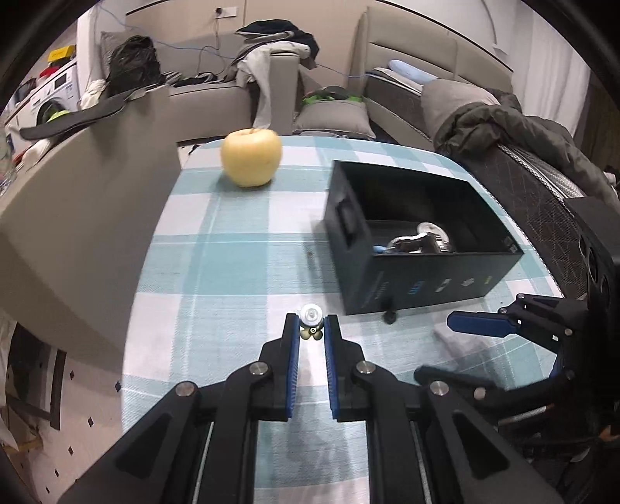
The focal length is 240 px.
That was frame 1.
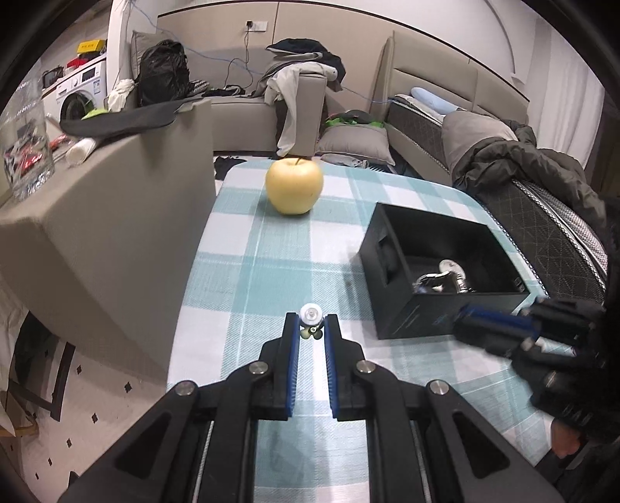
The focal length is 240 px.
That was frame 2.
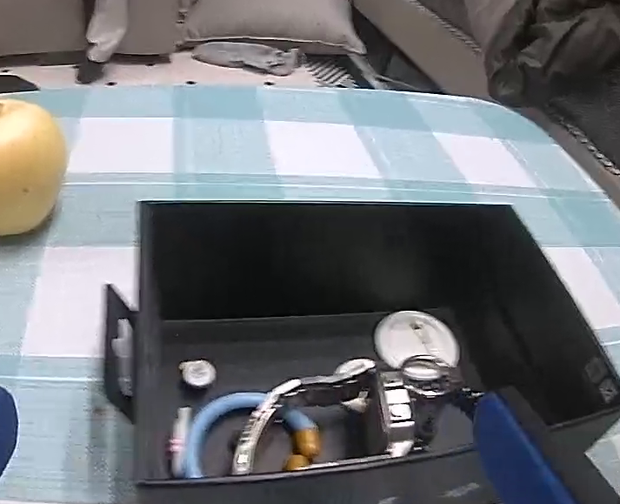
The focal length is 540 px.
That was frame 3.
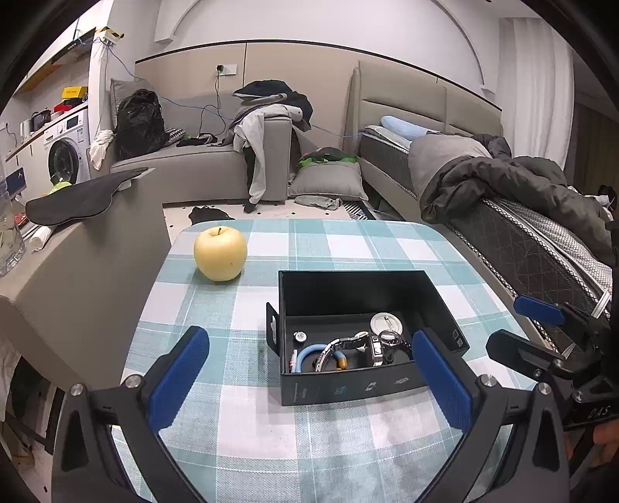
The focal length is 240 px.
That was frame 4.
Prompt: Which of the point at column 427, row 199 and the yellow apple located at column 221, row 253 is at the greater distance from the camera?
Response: point at column 427, row 199

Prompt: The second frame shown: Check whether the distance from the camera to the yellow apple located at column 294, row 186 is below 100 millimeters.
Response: Nope.

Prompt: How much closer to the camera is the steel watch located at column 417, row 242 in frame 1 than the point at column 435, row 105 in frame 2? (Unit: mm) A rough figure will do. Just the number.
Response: 903

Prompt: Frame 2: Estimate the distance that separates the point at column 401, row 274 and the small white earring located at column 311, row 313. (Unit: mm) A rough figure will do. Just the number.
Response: 89

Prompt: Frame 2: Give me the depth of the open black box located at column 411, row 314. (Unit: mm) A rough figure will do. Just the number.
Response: 170

